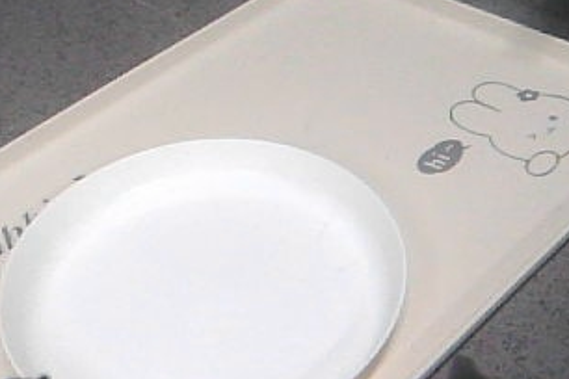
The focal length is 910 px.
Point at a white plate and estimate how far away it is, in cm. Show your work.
Pixel: (209, 287)
Opposite edges: (0, 294), (402, 294)
Size in the image = 402 - 0 = 402 px
True size ≈ 18.3 cm
Depth = focal length × true size / size in the image = 910 × 18.3 / 402 = 41.4 cm
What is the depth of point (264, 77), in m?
0.548
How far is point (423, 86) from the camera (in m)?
0.526
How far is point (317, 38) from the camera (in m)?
0.572
